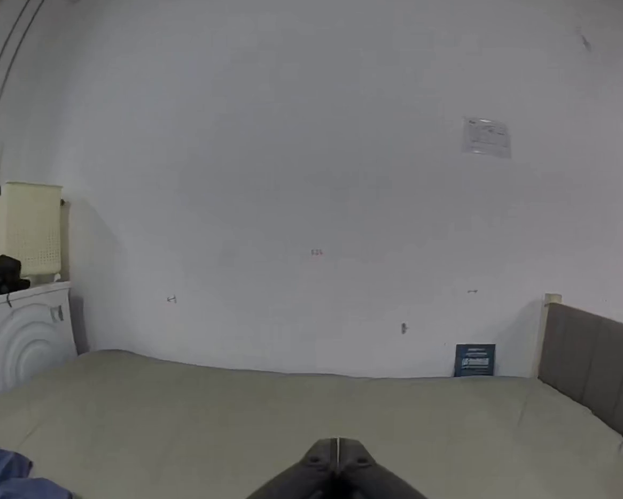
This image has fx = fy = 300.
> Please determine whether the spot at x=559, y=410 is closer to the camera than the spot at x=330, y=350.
yes
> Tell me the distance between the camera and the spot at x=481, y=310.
103.9 cm
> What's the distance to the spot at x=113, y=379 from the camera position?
89.1 cm
